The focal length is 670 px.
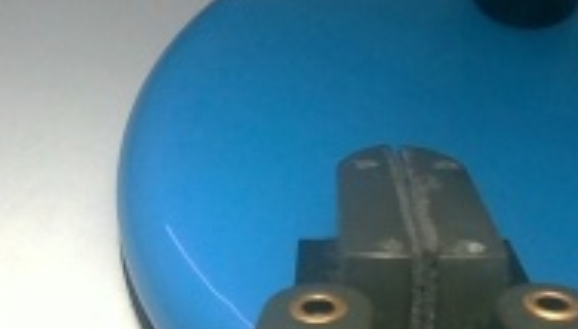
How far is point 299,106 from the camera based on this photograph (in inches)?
5.25

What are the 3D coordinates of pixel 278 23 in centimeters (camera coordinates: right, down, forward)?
(-0.2, -3.0, 14.9)

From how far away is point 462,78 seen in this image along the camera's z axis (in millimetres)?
135

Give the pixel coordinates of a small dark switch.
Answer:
[312,259]

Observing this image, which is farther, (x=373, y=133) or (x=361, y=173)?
(x=373, y=133)

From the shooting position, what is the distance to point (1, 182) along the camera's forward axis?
0.525 feet

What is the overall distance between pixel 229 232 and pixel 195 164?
17mm

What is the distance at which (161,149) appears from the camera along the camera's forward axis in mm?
130

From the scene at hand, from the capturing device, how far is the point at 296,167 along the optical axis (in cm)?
12.4

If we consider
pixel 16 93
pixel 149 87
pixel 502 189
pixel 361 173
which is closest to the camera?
pixel 361 173

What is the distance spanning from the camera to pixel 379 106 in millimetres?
132

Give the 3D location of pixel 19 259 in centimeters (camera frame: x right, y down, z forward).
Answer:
(-5.7, 2.1, 14.7)

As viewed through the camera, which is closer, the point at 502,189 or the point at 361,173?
the point at 361,173

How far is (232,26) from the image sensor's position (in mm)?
149

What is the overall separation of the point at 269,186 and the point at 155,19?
89 millimetres

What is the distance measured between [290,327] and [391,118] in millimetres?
69

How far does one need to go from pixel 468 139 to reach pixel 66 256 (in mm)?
88

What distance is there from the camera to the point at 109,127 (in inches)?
6.61
